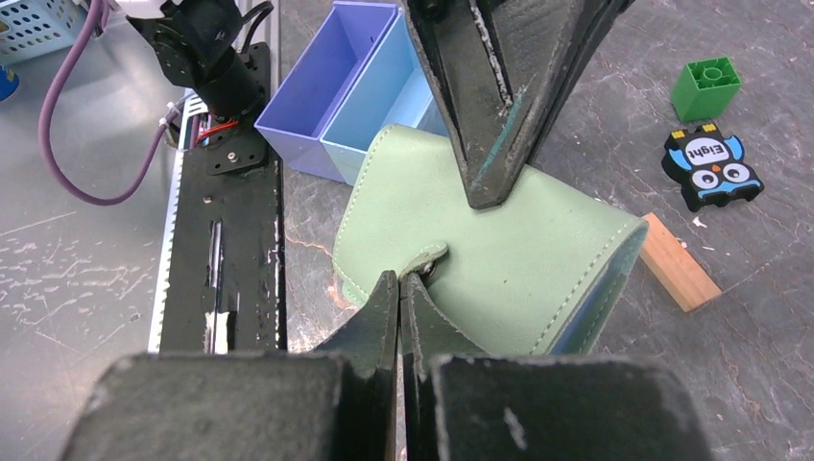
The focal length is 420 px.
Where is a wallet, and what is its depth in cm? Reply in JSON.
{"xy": [530, 258], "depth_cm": 13.5}
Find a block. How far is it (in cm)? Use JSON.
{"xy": [693, 290], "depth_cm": 29.3}
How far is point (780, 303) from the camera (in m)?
0.29
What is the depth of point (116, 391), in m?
0.03
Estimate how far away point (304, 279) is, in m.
0.38
